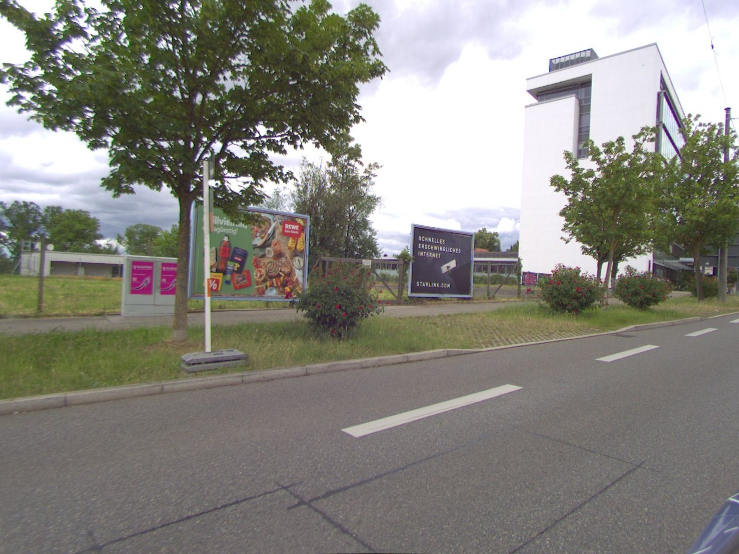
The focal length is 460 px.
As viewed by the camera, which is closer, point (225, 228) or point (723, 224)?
point (225, 228)

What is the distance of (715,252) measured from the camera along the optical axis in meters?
29.8

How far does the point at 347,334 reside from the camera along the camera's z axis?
375 inches

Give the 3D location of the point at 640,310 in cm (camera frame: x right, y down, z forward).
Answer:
(979, 117, 1647)

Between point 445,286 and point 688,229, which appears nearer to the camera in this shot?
point 445,286

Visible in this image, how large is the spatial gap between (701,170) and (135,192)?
26518mm

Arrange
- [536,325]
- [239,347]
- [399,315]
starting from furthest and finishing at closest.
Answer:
[399,315] > [536,325] > [239,347]

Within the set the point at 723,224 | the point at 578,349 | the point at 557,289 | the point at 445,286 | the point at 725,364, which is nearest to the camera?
the point at 725,364

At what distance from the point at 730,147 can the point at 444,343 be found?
23.3 meters

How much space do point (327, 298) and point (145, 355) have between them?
3.50 meters

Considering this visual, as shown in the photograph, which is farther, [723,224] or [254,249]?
[723,224]

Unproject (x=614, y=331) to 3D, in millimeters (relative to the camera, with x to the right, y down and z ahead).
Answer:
(6702, 1423, 12456)

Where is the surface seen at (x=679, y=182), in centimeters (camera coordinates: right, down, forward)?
(1759, -517, 2572)

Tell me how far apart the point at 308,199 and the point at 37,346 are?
3389 cm

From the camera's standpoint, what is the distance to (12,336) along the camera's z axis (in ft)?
24.9

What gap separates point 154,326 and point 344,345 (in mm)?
3822

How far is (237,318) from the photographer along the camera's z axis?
1214 centimetres

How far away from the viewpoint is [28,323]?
9.99m

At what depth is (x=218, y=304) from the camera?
14.2 metres

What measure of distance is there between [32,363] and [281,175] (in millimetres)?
5400

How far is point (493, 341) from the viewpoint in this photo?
996 cm

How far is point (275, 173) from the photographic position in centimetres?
987

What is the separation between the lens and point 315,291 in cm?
956
